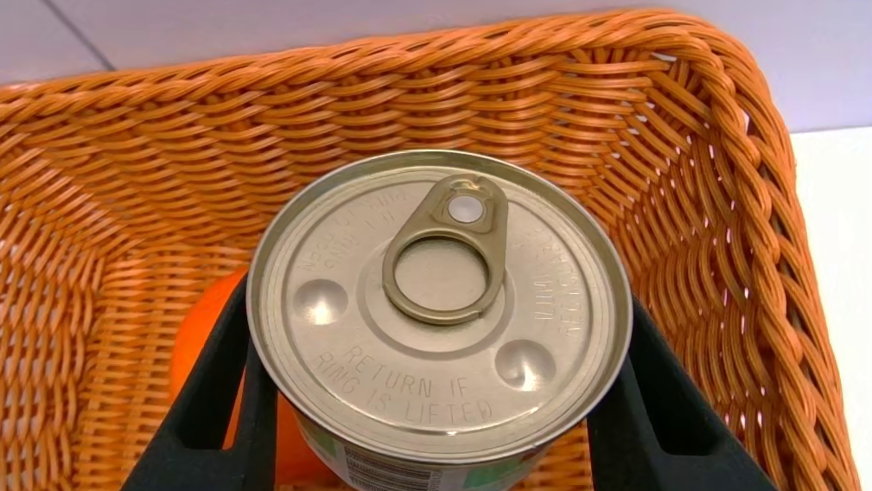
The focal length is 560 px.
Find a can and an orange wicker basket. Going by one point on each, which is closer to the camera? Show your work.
Can: pixel (441, 292), depth ≈ 10.3 cm
Orange wicker basket: pixel (87, 191), depth ≈ 24.2 cm
Depths: 10.3 < 24.2
Closer to the camera: can
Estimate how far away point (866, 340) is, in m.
0.233
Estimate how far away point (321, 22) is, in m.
0.196
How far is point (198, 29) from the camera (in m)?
0.196
